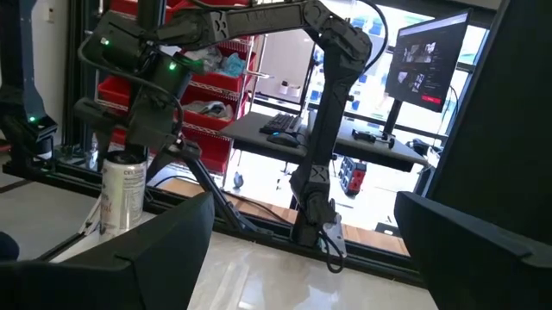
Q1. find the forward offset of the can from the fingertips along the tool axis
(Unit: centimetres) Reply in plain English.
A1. Still 25.9 cm.

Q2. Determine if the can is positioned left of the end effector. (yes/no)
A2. yes

